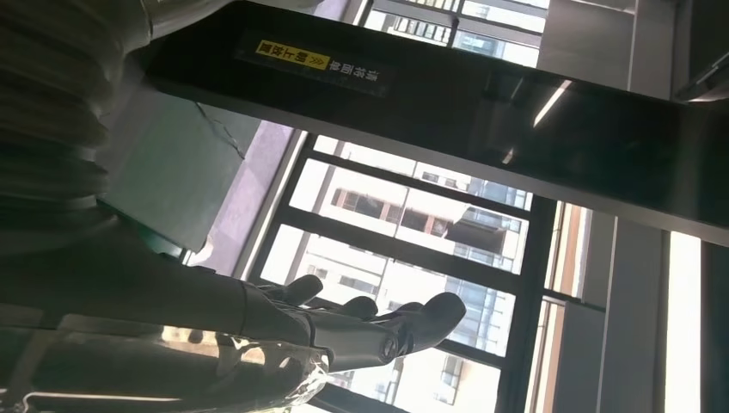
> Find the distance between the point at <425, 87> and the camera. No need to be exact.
41 centimeters
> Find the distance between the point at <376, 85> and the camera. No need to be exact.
42 centimeters
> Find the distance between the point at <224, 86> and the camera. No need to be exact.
42 centimeters
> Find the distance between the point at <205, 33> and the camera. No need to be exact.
45 centimeters
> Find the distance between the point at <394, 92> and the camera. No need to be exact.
41 centimeters
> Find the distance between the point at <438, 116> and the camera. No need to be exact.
40 centimeters
